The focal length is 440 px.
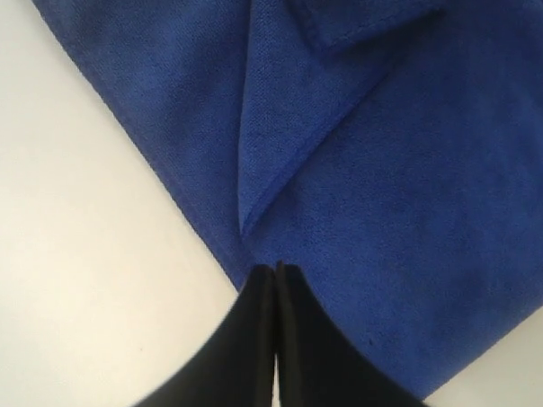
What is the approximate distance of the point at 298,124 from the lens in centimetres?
20.3

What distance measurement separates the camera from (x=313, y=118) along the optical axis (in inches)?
8.02

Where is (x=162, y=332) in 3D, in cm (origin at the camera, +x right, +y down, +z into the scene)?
(-5.3, 6.3, 22.1)

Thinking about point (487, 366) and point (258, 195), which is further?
point (487, 366)

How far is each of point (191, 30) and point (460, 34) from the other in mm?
127

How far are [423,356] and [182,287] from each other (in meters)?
0.127

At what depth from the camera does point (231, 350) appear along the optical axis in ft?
0.255

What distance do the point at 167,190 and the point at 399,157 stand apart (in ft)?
0.369

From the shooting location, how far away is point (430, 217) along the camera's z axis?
22.3cm

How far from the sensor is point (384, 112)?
21.1cm

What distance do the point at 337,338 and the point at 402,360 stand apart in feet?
0.545

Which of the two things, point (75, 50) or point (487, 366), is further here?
point (487, 366)

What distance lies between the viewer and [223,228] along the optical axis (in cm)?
20.8

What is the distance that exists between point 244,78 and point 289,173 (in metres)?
0.048

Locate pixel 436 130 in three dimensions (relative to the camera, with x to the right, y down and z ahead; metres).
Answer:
(0.081, -0.036, 0.217)

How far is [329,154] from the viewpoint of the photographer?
0.685ft

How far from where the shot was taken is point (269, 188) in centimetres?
20.3

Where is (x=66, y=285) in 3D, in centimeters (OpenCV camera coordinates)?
(-9.6, 3.8, 21.0)

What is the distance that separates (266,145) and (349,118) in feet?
0.139

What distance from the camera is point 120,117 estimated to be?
0.197m
